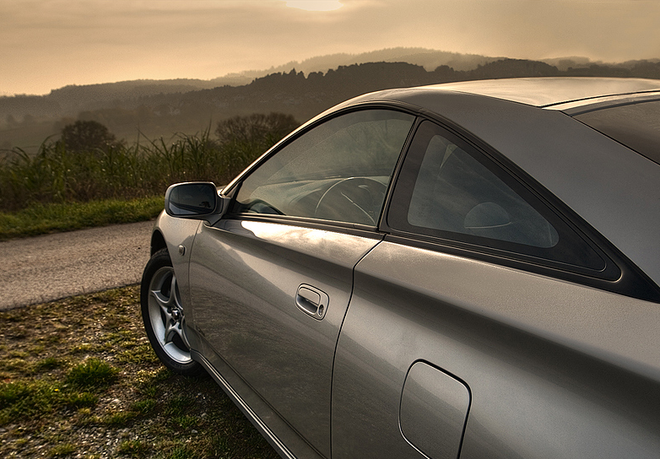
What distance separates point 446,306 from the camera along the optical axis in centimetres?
128

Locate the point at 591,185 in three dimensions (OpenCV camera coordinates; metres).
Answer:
(0.60, -0.10, 1.23)

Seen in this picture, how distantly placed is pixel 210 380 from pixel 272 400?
1.46 metres

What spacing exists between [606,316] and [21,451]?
9.78 feet

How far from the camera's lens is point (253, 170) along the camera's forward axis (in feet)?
8.56

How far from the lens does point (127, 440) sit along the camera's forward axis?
9.30ft

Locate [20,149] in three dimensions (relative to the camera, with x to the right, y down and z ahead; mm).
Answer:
(-5851, -1505, 10006)

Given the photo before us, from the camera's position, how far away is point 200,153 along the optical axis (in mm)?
11394

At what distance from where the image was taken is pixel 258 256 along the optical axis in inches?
86.4

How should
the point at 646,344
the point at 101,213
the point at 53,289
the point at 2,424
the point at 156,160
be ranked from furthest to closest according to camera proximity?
the point at 156,160, the point at 101,213, the point at 53,289, the point at 2,424, the point at 646,344

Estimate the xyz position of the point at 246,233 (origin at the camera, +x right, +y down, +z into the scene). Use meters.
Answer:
(-0.37, 0.02, 2.35)

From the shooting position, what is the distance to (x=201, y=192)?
268 cm

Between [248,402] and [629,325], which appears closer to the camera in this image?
[629,325]

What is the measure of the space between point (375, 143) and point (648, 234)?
1278mm

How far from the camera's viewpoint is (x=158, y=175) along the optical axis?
1089 cm

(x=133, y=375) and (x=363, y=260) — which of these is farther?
(x=133, y=375)

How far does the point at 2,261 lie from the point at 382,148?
5962 millimetres

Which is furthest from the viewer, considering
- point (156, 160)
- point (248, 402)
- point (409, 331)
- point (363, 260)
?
point (156, 160)

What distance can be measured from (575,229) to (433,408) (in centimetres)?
52

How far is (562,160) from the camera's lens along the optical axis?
1309 mm

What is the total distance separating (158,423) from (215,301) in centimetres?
99

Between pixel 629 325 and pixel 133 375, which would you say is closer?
pixel 629 325

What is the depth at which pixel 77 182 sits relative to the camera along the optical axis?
10.00m
